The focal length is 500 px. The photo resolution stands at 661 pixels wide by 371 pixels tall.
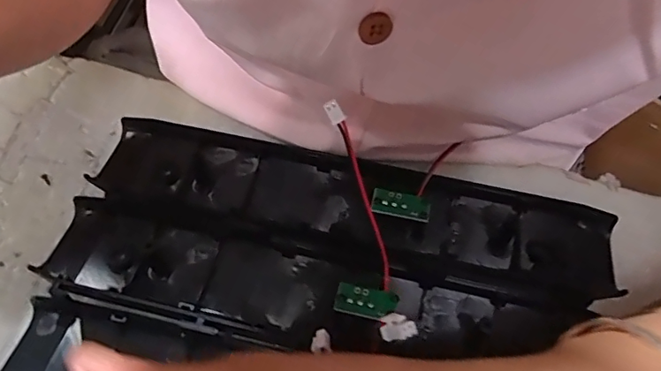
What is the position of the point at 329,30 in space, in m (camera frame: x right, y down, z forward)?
(0.000, -0.053, 0.171)

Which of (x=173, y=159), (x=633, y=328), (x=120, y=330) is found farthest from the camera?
(x=173, y=159)

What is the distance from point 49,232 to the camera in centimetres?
28.3

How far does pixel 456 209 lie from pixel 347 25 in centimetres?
14.8

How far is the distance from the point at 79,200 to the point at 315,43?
0.570 feet

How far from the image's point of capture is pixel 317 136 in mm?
277

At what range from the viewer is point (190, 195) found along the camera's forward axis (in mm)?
285

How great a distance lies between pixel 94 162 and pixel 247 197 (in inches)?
3.78

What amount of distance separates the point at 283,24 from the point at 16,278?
0.685 feet

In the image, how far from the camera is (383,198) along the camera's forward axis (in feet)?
0.861

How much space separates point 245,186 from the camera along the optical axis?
11.18 inches

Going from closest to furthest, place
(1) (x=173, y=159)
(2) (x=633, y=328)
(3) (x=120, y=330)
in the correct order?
(2) (x=633, y=328)
(3) (x=120, y=330)
(1) (x=173, y=159)

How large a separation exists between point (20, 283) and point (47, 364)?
5.2 cm

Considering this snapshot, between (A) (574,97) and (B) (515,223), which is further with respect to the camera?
(B) (515,223)

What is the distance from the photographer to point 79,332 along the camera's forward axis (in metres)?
0.255

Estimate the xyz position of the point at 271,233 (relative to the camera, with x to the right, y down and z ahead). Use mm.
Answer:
(-32, 26, 274)

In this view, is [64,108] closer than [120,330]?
No

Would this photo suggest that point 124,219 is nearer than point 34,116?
Yes

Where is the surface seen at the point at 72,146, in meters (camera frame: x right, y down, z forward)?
(-0.153, -0.023, 0.299)

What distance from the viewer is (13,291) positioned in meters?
0.269

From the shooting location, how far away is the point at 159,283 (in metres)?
0.267

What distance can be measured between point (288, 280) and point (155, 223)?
0.270 feet

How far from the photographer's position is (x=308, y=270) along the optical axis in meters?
0.263
